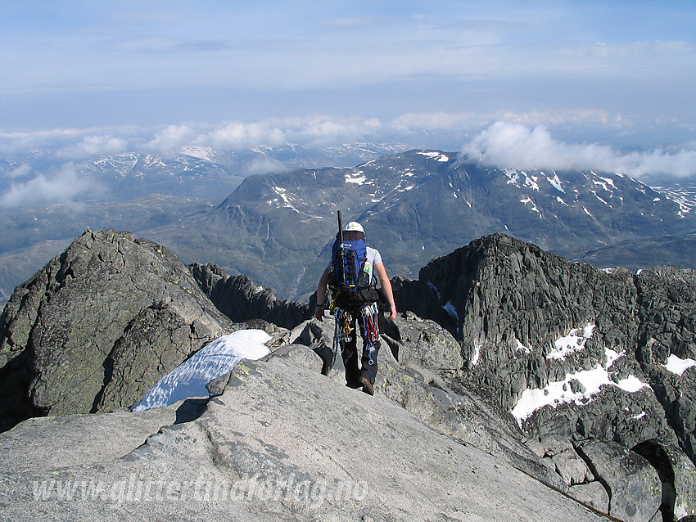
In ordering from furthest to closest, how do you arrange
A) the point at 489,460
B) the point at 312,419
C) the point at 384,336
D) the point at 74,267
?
the point at 74,267
the point at 384,336
the point at 489,460
the point at 312,419

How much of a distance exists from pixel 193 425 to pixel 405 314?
20.4 meters

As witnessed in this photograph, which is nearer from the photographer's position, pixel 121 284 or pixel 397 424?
pixel 397 424

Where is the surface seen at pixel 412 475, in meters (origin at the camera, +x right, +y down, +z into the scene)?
(1.47, 4.91, 10.22)

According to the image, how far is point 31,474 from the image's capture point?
7504 mm

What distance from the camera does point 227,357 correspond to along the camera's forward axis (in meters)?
20.5

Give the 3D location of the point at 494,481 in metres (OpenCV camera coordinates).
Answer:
(3.79, 5.69, 11.52)

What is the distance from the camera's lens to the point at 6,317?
1089 inches

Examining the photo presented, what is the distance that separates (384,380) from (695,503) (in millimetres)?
10666

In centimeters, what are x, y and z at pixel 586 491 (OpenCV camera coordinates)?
(758, 732, 1420)

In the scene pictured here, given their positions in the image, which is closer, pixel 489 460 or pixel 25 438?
pixel 25 438

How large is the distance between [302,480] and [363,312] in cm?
649

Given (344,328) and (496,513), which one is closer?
(496,513)

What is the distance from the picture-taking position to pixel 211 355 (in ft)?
72.0

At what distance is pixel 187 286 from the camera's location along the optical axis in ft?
103

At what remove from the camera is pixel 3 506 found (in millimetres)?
6355

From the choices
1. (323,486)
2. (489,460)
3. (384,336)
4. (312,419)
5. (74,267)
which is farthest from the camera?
(74,267)

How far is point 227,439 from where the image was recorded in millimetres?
9102

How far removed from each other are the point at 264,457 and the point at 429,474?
4056 millimetres

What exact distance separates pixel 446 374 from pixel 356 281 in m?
10.2

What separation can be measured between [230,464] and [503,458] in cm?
945

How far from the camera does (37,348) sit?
2527cm

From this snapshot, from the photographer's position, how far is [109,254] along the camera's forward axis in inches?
1162
